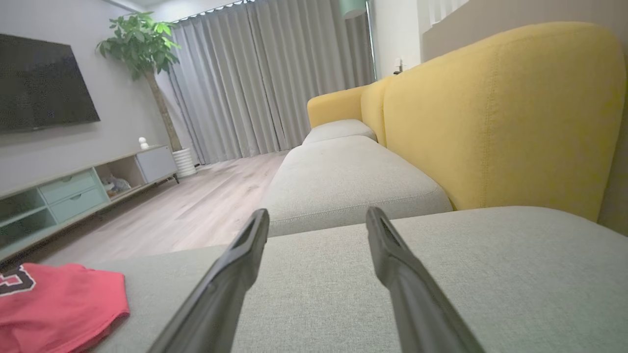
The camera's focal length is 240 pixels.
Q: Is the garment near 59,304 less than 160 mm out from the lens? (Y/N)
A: N
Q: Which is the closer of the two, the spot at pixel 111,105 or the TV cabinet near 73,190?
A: the TV cabinet near 73,190
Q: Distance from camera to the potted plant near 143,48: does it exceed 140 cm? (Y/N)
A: Y
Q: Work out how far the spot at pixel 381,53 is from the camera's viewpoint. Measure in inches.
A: Maybe 108.0 in.
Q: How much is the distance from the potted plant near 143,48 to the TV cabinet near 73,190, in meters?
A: They're about 1.845 m apart.
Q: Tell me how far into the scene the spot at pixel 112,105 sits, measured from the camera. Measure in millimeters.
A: Roughly 2556 mm.
